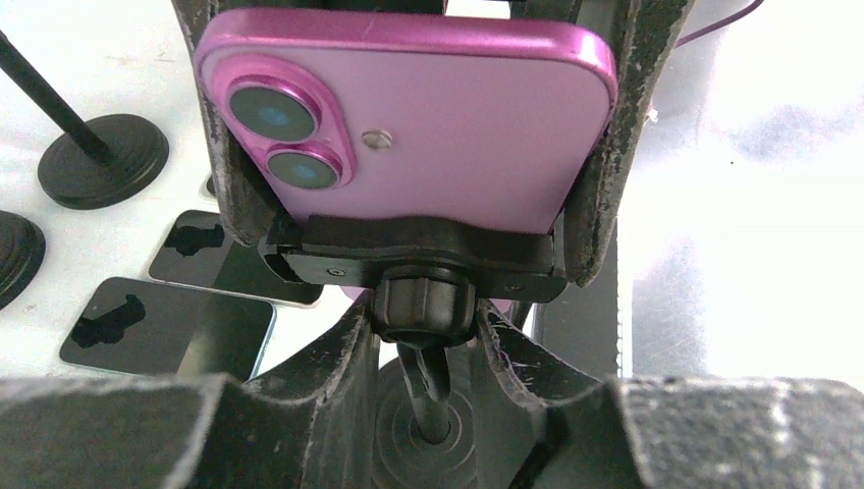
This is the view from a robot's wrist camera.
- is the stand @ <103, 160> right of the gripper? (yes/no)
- No
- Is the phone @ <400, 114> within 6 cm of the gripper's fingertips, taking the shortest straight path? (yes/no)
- No
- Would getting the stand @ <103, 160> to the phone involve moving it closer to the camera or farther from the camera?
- Closer
